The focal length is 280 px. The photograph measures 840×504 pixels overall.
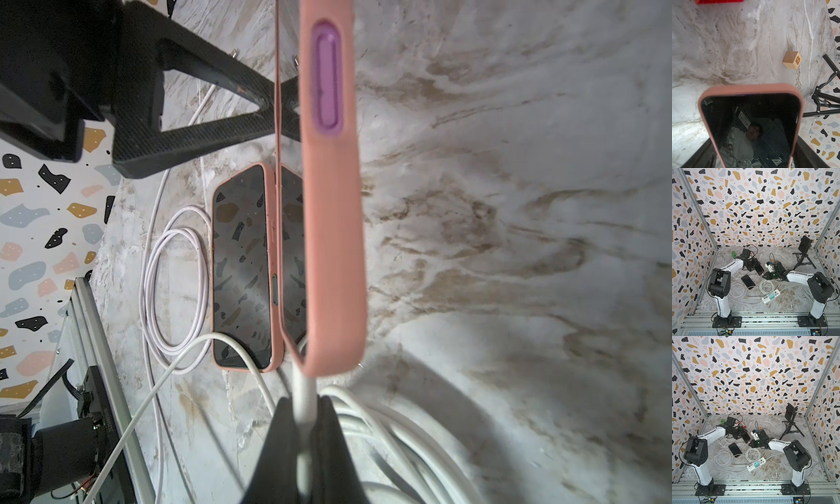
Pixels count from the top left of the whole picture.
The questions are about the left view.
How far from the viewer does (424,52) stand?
16.8 cm

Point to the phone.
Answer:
[330, 219]

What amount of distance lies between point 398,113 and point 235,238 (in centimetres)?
14.6

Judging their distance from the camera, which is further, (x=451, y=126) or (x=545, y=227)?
(x=451, y=126)

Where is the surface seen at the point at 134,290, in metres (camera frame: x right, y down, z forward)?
(-0.267, 0.047, 0.345)

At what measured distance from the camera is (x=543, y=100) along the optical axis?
0.135 m

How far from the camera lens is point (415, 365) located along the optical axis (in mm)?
149

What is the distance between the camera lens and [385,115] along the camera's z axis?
176 mm

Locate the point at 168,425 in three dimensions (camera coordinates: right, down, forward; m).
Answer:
(-0.168, 0.161, 0.264)

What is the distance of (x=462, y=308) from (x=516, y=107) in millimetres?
91

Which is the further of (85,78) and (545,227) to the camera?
(545,227)

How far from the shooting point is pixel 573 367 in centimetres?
11.9

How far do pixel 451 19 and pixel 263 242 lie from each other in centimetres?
16.8

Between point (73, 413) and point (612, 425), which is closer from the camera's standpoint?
point (612, 425)

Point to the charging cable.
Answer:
(302, 392)

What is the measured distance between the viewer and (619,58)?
0.124m

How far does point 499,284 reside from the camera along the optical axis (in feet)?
0.443

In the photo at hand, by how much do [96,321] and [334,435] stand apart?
0.540m

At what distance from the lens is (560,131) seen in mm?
131
